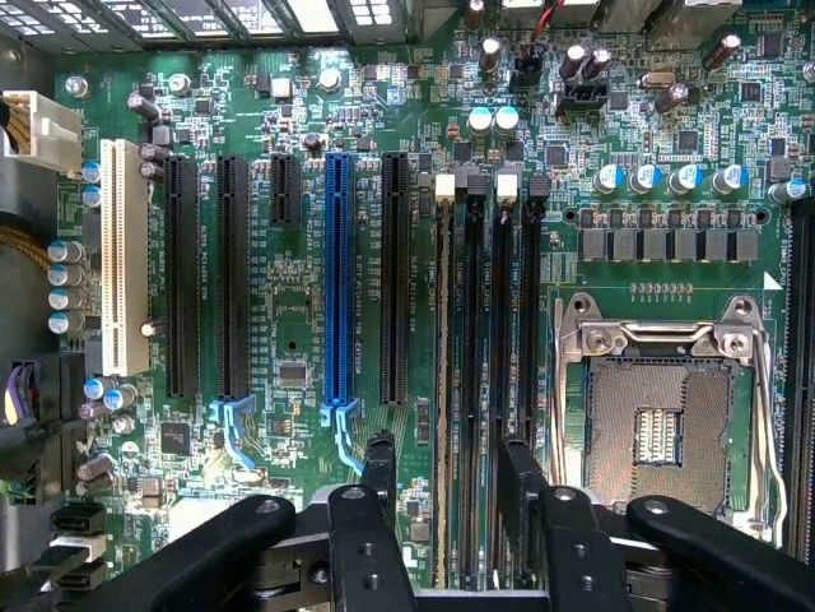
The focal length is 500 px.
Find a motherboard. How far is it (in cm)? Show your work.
Location: (476, 235)
Edge pixels: (55, 291), (789, 297)
Size in the image = √((789 - 55)² + (297 - 291)²) = 734 px
Physical size ≈ 26.9 cm
Depth = focal length × physical size / size in the image = 500 × 26.9 / 734 = 18.3 cm
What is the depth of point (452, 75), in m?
0.182
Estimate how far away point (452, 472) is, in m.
0.186
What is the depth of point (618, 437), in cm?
18.0
